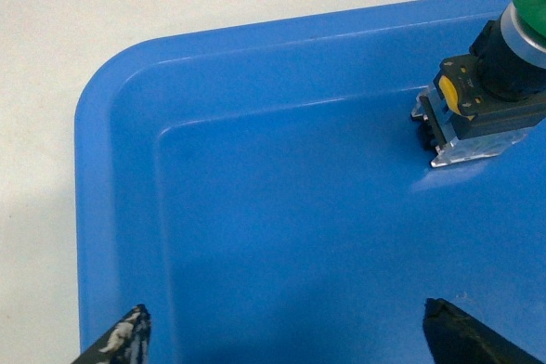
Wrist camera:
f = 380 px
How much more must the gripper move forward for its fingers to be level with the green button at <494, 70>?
6 centimetres
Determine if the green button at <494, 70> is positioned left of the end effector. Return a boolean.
false
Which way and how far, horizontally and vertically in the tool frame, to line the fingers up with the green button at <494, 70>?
7 centimetres right, then 5 centimetres up
